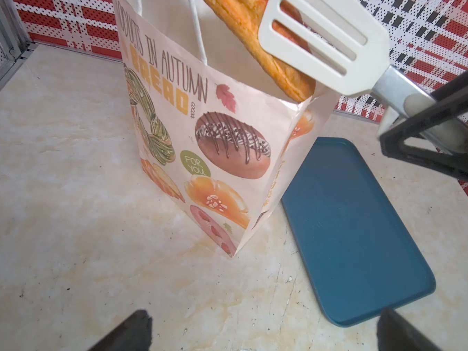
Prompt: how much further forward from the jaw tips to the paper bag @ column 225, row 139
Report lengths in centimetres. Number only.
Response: 15.1

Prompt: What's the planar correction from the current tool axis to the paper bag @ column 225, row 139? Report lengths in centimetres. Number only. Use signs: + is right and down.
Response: [-3.3, -3.0]

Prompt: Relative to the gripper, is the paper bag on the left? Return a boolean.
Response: True

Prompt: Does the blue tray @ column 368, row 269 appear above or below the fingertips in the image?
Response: Above

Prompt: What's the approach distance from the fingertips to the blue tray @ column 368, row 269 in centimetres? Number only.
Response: 26.0

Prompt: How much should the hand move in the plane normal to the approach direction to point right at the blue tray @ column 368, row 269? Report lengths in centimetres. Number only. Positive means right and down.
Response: [19.5, 22.6]

